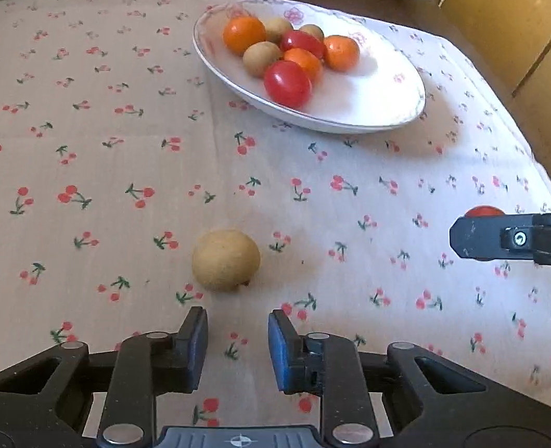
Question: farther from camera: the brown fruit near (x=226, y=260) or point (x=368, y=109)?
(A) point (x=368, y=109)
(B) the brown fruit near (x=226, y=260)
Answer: A

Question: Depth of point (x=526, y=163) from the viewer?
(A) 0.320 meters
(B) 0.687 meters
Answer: A

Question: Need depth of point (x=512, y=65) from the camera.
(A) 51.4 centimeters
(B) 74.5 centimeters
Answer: B

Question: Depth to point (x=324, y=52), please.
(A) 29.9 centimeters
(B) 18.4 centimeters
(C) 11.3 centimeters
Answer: A

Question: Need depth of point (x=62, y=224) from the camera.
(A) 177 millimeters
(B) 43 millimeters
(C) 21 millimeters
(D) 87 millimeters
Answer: A

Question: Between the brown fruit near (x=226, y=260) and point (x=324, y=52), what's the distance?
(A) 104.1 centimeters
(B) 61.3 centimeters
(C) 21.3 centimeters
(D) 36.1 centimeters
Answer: C

